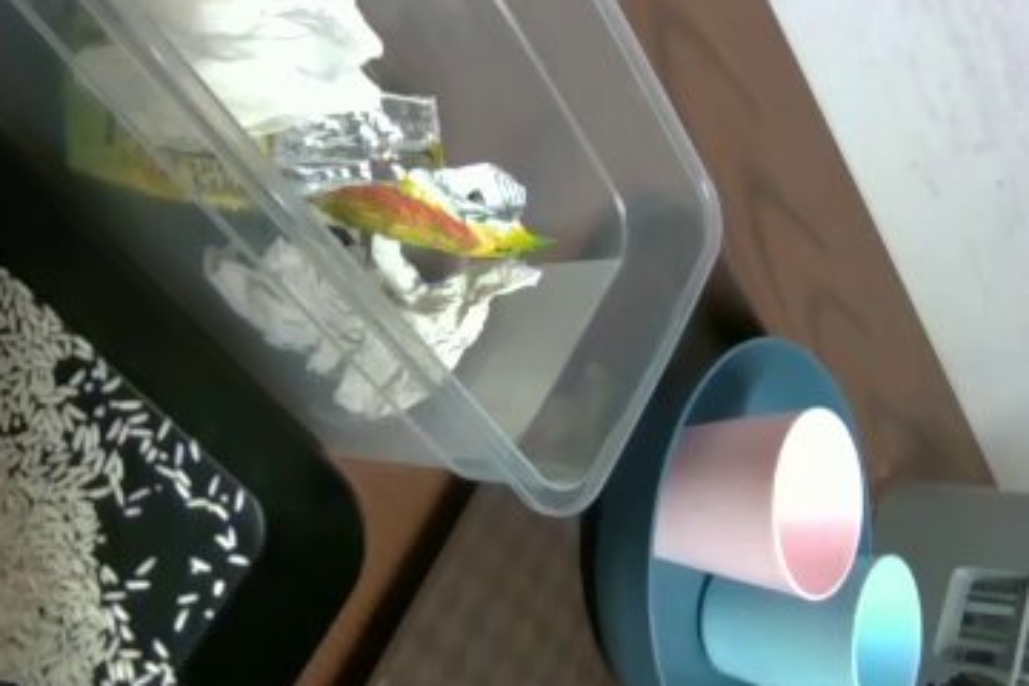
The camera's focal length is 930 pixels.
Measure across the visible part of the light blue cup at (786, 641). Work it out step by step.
True size ~ 10.2 cm
Edges: (701, 641), (918, 641)
Size in the image = 918 - 701 = 217 px
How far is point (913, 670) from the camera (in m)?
0.437
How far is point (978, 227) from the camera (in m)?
0.598
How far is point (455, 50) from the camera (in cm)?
30.4
